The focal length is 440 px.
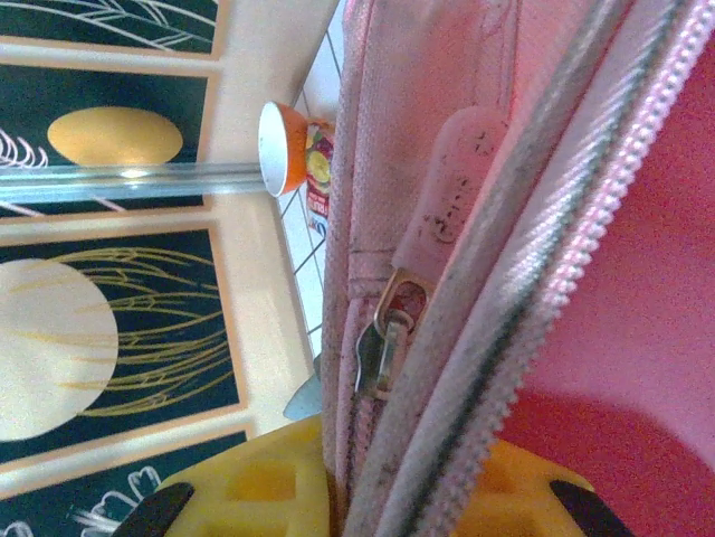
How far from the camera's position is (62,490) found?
1.942ft

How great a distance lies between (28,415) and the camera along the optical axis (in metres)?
0.603

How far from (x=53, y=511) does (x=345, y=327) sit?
714 millimetres

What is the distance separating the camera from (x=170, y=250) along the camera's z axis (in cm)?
74.7

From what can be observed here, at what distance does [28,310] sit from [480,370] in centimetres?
76.7

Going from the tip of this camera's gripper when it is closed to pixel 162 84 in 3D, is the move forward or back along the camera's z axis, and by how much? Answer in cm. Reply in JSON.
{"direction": "forward", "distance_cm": 48.2}

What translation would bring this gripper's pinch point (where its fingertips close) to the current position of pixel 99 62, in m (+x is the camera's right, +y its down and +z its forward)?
(-0.307, -0.284, 0.424)

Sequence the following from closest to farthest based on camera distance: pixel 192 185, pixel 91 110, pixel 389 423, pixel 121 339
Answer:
pixel 389 423 → pixel 91 110 → pixel 121 339 → pixel 192 185

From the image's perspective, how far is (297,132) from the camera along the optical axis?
516 millimetres

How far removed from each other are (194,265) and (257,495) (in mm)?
732

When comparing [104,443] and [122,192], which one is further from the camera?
[122,192]

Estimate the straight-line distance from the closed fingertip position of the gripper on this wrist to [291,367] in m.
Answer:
0.691

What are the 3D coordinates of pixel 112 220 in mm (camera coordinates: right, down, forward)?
(-403, -86, 722)

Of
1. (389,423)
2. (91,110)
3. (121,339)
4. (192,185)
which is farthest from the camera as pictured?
(192,185)

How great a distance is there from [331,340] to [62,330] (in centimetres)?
71.9

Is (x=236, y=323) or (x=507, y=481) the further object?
(x=236, y=323)

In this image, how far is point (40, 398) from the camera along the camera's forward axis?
61.4 cm

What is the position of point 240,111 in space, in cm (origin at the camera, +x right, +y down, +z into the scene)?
(-17.7, -24.5, 66.7)

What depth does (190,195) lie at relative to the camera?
79.0 centimetres

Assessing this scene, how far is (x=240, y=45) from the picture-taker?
1.787 ft

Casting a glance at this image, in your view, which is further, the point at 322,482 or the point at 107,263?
the point at 107,263

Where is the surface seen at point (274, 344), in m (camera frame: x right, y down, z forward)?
(-0.143, 0.122, 0.764)

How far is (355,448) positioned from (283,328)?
723 millimetres

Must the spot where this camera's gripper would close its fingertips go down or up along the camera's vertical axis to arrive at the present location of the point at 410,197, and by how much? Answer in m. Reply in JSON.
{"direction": "up", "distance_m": 0.049}

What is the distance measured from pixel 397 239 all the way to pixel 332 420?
0.112ft

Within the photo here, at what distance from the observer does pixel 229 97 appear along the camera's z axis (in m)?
0.632

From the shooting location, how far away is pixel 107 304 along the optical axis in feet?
2.243
